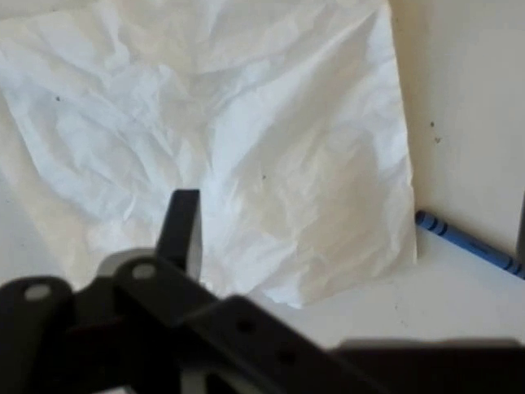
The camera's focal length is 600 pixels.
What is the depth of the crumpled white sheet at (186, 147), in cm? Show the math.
True span: about 19.2 cm
Edge pixels: (26, 209), (398, 67)
Span in pixels = sqrt((398 - 26)^2 + (209 - 67)^2) = 398 px
Depth = focal length * true span / span in pixels = 600 * 19.2 / 398 = 28.9 cm
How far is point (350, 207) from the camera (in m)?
0.291
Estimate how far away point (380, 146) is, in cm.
28.0
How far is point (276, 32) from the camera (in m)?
0.249
